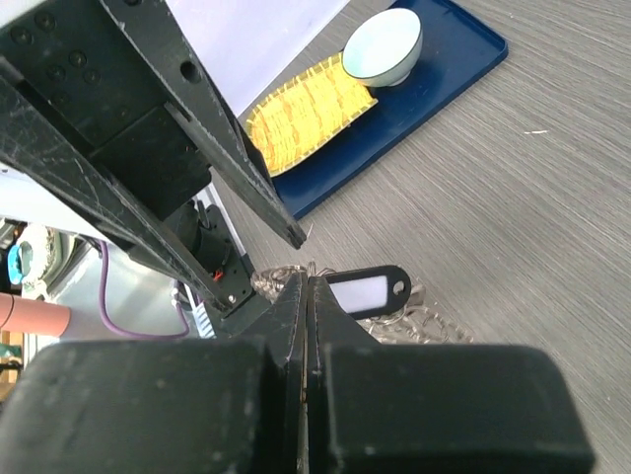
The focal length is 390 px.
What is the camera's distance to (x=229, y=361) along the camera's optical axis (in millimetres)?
34

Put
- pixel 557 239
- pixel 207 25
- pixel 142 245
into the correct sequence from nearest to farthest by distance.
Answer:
pixel 142 245
pixel 557 239
pixel 207 25

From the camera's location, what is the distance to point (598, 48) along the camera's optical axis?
0.405m

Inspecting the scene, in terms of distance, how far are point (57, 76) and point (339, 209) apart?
38.9cm

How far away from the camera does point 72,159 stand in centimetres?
14.3

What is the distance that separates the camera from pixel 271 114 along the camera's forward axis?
62.6 cm

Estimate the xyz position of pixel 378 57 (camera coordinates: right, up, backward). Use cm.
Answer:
(8.3, 24.2, -52.0)

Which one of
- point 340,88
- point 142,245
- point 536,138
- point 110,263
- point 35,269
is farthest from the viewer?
point 35,269

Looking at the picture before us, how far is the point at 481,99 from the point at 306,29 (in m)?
0.383

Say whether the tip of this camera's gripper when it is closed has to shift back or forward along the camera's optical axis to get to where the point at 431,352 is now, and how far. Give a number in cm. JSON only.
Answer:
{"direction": "back", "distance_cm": 11.5}

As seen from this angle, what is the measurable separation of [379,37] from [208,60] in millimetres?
315

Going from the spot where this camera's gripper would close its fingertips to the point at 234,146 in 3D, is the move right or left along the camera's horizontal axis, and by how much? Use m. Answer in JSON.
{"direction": "left", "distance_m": 0.030}

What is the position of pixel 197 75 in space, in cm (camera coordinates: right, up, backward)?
(-4.8, 6.5, -15.6)

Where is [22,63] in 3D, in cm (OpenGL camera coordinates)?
(-11.0, 6.4, -14.3)

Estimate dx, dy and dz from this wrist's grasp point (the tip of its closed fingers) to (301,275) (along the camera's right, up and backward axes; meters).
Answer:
(-0.003, 0.004, 0.007)

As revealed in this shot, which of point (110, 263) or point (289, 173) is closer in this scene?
point (289, 173)

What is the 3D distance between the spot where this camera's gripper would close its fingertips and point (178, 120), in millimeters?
88

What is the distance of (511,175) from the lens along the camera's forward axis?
408 mm

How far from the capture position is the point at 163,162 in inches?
7.47

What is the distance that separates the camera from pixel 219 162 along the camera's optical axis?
15.7 centimetres

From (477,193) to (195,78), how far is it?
1.144 ft

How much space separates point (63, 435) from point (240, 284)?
1.756ft

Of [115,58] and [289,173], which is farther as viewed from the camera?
[289,173]

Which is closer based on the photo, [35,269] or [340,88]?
[340,88]

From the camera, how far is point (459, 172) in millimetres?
441

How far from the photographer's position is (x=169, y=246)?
0.147 m

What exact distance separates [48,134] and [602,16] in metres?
0.532
